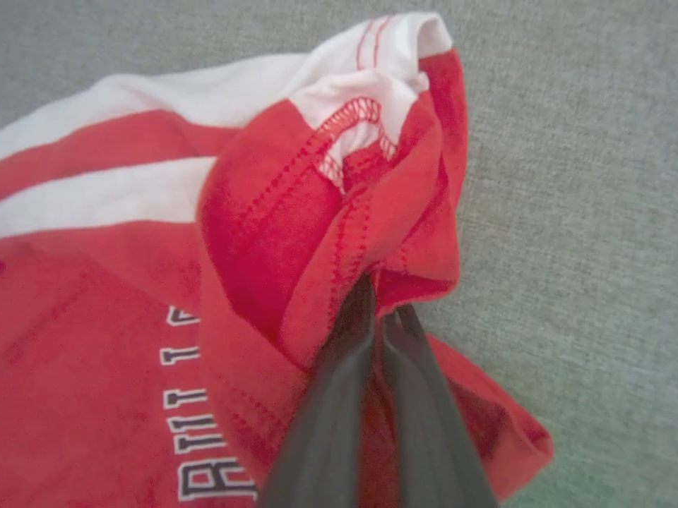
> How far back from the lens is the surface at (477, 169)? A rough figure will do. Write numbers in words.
Ten centimetres
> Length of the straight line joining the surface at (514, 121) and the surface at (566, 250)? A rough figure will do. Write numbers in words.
Four centimetres
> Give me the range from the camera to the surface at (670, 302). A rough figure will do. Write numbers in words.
Eight centimetres
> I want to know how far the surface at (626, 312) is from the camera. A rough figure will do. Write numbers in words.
Nine centimetres
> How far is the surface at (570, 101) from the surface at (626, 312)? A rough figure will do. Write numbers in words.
Six centimetres
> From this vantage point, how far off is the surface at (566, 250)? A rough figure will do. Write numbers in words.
Nine centimetres
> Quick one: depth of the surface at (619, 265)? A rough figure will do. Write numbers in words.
Nine centimetres
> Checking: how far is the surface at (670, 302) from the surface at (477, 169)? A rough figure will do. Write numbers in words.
Six centimetres
